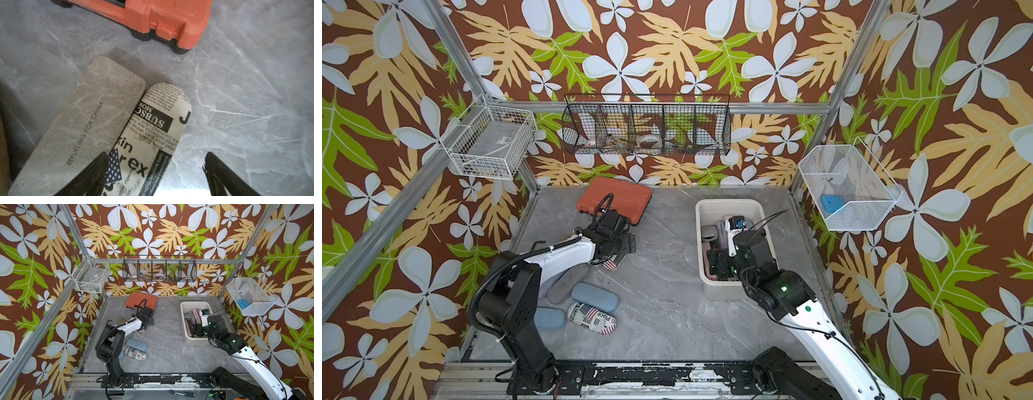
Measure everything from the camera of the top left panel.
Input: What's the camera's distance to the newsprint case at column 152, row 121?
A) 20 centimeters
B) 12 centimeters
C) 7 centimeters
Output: B) 12 centimeters
